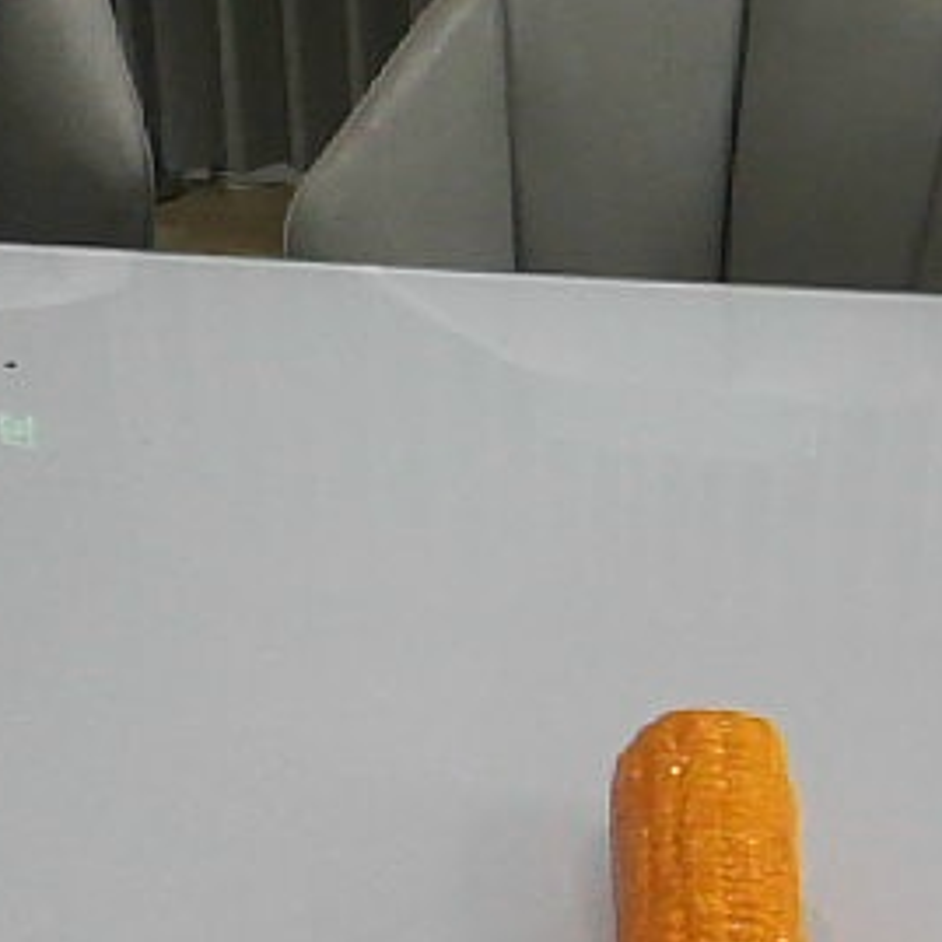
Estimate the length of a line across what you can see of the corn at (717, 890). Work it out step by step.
Actual span: about 3.9 cm
Opposite edges: (616, 897), (801, 886)
Span in pixels = sqrt((801 - 616)^2 + (897 - 886)^2) = 185 px
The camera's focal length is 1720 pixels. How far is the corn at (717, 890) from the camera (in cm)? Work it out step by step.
Distance from the camera = focal length * actual span / span in pixels = 1720 * 3.9 / 185 = 36.3 cm
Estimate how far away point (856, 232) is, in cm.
101.1
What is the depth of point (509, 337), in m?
0.799
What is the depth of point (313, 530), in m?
0.602
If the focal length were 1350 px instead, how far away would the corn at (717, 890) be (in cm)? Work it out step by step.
Distance from the camera = focal length * actual span / span in pixels = 1350 * 3.9 / 185 = 28.5 cm
